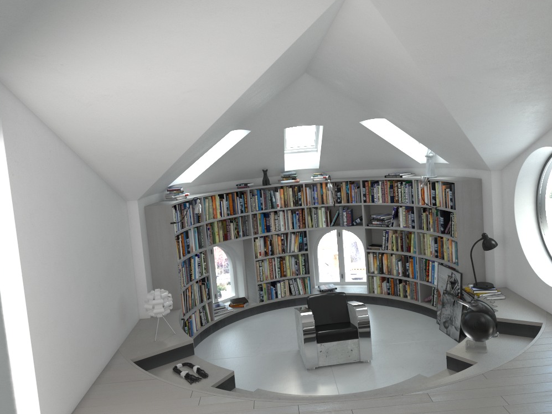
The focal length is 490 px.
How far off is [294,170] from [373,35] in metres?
4.89

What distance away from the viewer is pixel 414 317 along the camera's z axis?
730 cm

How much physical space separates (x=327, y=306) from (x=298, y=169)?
265 cm

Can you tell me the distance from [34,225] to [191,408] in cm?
185

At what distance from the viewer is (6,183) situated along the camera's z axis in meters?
3.31

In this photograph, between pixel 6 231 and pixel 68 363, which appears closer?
pixel 6 231

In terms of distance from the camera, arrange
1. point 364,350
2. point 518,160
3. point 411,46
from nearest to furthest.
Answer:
point 411,46 < point 518,160 < point 364,350

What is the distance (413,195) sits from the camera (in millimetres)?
7198

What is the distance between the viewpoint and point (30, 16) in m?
2.70

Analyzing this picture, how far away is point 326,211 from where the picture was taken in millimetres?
8128

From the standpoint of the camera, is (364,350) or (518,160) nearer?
(518,160)

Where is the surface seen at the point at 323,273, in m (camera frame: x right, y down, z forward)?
(3.14, 4.38, 32.46)

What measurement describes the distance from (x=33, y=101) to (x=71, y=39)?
87cm

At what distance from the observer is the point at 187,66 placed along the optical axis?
3.29 metres

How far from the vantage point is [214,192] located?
7388mm

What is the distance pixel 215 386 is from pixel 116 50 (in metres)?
3.15

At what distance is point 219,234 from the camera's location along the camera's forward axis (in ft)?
24.8

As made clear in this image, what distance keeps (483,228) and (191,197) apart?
3962 millimetres

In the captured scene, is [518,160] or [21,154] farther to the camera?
[518,160]

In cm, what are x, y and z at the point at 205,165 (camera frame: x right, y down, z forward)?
(-103, -60, 712)

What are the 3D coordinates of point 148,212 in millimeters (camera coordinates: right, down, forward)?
(-1625, 73, 6253)

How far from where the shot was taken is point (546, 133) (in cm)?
496

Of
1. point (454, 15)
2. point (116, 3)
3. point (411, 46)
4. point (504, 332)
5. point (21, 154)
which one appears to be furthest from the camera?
point (504, 332)
